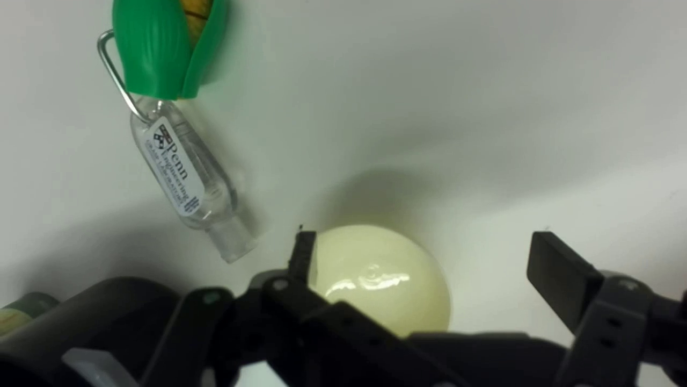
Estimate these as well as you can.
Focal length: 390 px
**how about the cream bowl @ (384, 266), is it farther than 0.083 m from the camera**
yep

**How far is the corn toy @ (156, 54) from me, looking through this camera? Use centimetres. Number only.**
17.2

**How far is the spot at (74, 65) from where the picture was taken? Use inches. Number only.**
8.8

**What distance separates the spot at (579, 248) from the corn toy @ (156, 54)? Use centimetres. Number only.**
22.3

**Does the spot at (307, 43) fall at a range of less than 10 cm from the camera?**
nope

